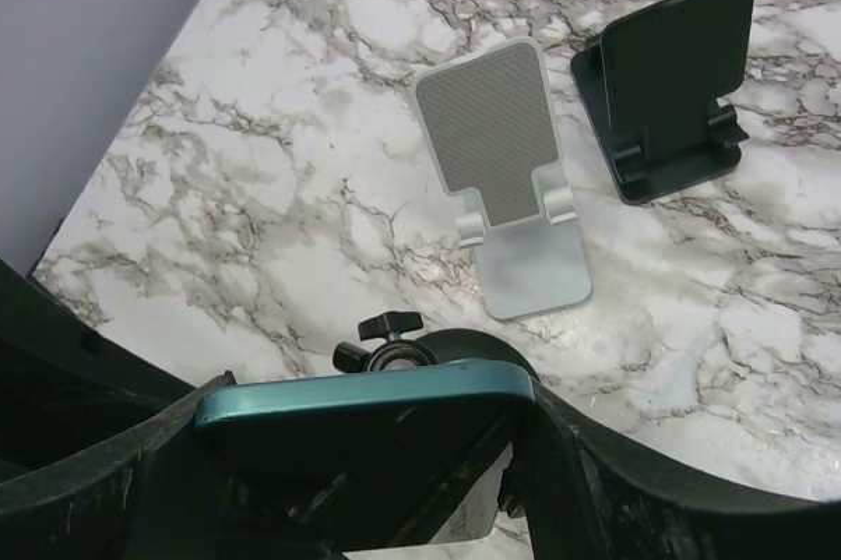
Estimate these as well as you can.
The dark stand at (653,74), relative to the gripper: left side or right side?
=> right
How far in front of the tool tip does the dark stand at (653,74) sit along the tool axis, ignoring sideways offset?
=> roughly 190 mm
